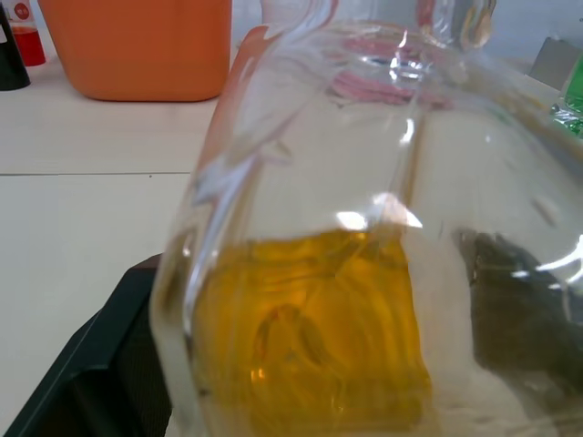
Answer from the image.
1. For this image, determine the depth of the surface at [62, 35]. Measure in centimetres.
Somewhere near 29.3 cm.
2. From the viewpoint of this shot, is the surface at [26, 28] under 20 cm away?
nope
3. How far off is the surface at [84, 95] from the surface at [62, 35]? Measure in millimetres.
Estimated: 51 mm.
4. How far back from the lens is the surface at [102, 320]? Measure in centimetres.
It's roughly 5.8 cm from the lens.
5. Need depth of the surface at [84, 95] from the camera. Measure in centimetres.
Depth: 32.8 cm.
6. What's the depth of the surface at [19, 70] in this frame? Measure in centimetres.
Maybe 33.7 cm.
